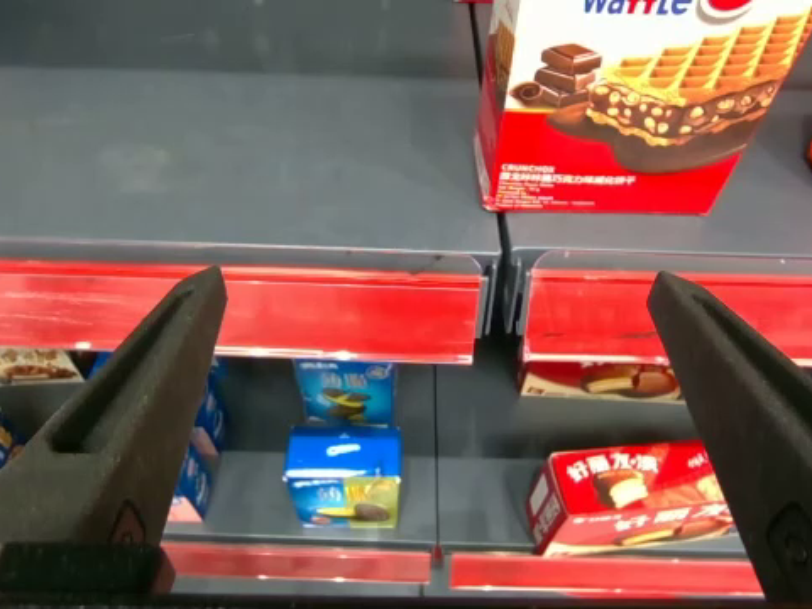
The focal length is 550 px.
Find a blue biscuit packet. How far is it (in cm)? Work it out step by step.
Pixel: (342, 464)
Edges: (285, 477), (400, 477)
Span in pixels = 400 − 285 = 115 px
Physical span ≈ 9.6 cm
Depth = focal length × physical span / span in pixels = 550 × 9.6 / 115 = 45.9 cm
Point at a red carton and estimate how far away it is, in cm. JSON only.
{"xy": [628, 496], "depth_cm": 46.7}
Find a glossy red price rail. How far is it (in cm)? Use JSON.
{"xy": [395, 315], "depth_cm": 23.0}
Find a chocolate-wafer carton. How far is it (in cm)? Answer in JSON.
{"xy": [631, 83], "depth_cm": 19.5}
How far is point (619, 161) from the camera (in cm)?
21.9
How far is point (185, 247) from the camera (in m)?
0.23
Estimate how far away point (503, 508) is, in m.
0.56
